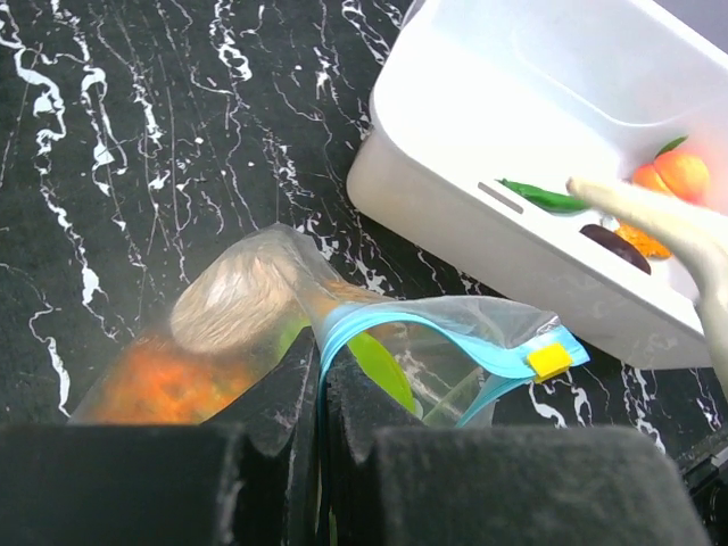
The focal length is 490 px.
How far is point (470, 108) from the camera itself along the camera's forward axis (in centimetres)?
55.1

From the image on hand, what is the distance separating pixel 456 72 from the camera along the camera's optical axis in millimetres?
564

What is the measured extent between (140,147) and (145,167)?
19 mm

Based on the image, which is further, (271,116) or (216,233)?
(271,116)

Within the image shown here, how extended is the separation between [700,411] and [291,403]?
607mm

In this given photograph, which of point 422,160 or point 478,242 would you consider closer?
point 422,160

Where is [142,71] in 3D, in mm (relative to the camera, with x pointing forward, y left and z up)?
(419, 195, 178)

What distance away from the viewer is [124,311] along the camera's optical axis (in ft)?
1.157

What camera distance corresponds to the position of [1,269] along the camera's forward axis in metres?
0.328

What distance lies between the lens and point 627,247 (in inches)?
19.27

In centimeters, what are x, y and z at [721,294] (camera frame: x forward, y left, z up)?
(16.1, -11.2, -0.7)

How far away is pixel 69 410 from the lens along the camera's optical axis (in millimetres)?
319

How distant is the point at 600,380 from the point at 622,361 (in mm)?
32

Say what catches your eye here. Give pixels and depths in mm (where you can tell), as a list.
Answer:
- white tub [538, 91]: 584 mm
- blue-teal zipper [447, 330]
- green pod [544, 199]
- yellow slider [549, 361]: 175 mm
- orange fruit [683, 174]: 562 mm

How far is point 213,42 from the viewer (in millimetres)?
457

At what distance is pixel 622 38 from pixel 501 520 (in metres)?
0.601

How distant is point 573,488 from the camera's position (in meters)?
0.032
